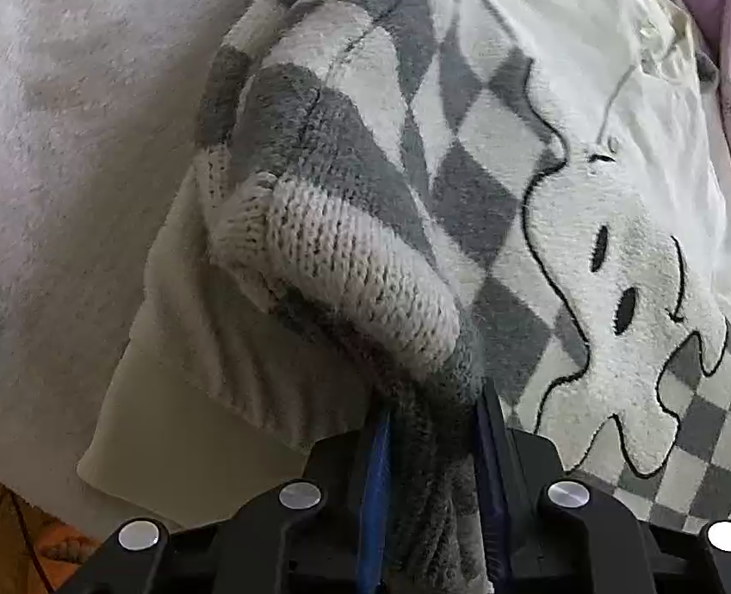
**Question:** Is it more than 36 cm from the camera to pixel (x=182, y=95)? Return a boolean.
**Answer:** false

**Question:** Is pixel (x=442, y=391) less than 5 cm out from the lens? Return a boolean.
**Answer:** false

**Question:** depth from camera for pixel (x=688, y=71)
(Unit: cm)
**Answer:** 46.6 cm

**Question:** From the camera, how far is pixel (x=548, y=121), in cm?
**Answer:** 23.8 cm

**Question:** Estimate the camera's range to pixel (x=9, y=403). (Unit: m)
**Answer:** 0.169 m

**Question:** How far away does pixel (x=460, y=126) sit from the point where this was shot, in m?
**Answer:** 0.211 m

